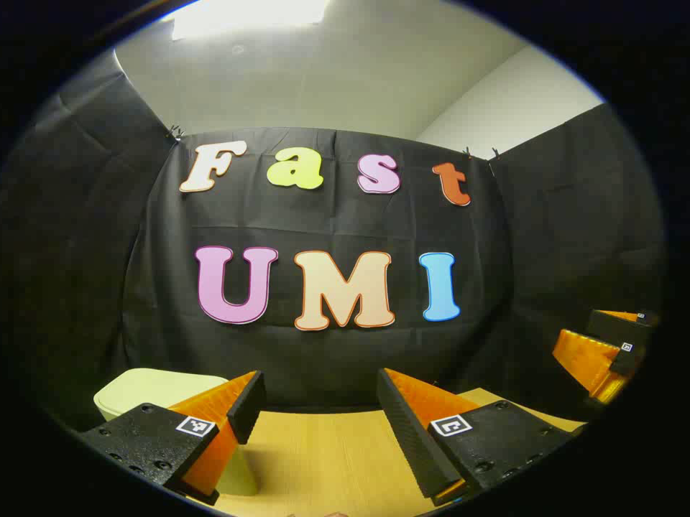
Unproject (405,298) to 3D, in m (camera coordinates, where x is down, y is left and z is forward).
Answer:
(0.159, -0.215, 0.776)

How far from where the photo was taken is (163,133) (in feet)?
2.164

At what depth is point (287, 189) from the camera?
2.720 ft

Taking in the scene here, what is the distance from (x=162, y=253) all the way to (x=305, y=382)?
0.779 m

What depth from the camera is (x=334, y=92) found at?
1.401 m

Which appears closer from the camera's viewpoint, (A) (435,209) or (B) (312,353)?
(B) (312,353)

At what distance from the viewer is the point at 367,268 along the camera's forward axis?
31.08 inches

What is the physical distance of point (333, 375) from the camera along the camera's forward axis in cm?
67.6

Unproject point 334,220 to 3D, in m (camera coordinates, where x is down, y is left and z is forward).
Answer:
(-0.159, 0.037, 0.833)

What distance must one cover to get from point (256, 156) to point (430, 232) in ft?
2.676

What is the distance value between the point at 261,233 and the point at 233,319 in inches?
14.33

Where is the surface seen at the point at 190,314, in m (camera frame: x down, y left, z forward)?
(0.231, 0.554, 0.663)

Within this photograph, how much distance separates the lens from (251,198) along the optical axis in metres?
0.795

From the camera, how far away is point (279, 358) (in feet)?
2.188

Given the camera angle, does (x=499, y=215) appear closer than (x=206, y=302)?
No

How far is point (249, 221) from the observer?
77.4 cm

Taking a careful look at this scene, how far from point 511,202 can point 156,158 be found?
65.10 inches

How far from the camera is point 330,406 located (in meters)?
0.650

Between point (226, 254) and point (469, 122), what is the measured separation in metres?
1.699

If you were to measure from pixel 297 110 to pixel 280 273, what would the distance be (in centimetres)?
180.7

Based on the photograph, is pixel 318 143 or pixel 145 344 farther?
pixel 318 143
